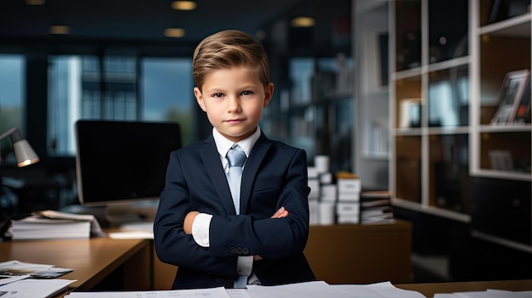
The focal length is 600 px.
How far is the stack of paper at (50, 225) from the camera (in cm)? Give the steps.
Edge pixels: (8, 229), (100, 227)
Actual size ≈ 35.6 cm
Size in the image = √((100 − 8)² + (229 − 227)²) = 92 px
Depth = focal length × actual size ÷ size in the image = 600 × 35.6 ÷ 92 = 232.2 cm
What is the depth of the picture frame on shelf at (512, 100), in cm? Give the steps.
Edge pixels: (511, 71), (511, 124)
Actual size ≈ 30.2 cm
Size in the image = 124 − 71 = 53 px
Depth = focal length × actual size ÷ size in the image = 600 × 30.2 ÷ 53 = 341.9 cm
